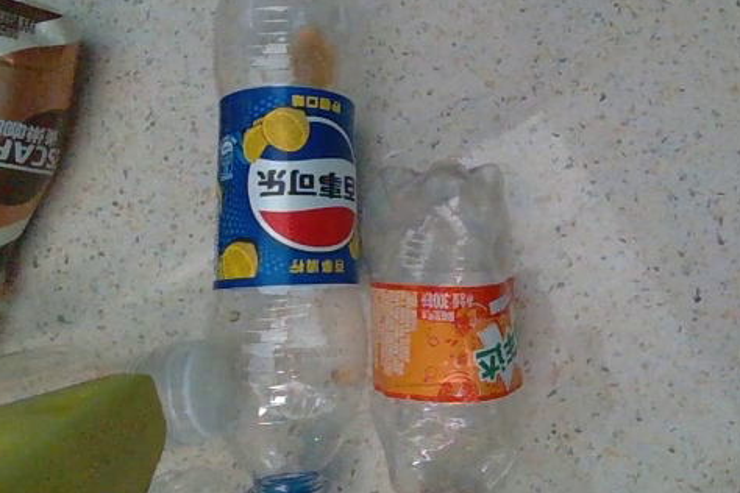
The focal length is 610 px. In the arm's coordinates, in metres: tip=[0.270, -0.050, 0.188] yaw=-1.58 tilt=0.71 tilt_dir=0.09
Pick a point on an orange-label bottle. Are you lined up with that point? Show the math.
Orange-label bottle: at (444, 340)
Where the gripper would land if it went straight down: (492, 360)
Error right in the picture ≈ -0.016 m
Error up in the picture ≈ 0.008 m
Picture right, in the arm's axes = (cos(yaw), sin(yaw)) = (cos(-1.58), sin(-1.58)) = (-0.009, -1.000)
Picture up, in the arm's axes = (-sin(yaw), cos(yaw)) = (1.000, -0.009)
Move = error right × picture right + error up × picture up = -0.016 × (-0.009, -1.000) + 0.008 × (1.000, -0.009) = (0.008, 0.016) m
New position = tip + move = (0.270, -0.050) + (0.008, 0.016) = (0.278, -0.034) m
Distance to move = √(0.008² + 0.016²) = 0.018 m
Lined up (within 0.02 m)? 0.018 < 0.02, so yes
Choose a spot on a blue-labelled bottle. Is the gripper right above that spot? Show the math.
Blue-labelled bottle: at (288, 326)
Where the gripper would land if it went straight down: (492, 360)
Error right in the picture ≈ -0.074 m
Error up in the picture ≈ 0.013 m
Picture right, in the arm's axes = (cos(yaw), sin(yaw)) = (cos(-1.58), sin(-1.58)) = (-0.009, -1.000)
Picture up, in the arm's axes = (-sin(yaw), cos(yaw)) = (1.000, -0.009)
Move = error right × picture right + error up × picture up = -0.074 × (-0.009, -1.000) + 0.013 × (1.000, -0.009) = (0.014, 0.074) m
New position = tip + move = (0.270, -0.050) + (0.014, 0.074) = (0.284, 0.024) m
Distance to move = √(0.014² + 0.074²) = 0.075 m
Lined up (within 0.02 m)? 0.075 ≥ 0.02, so no
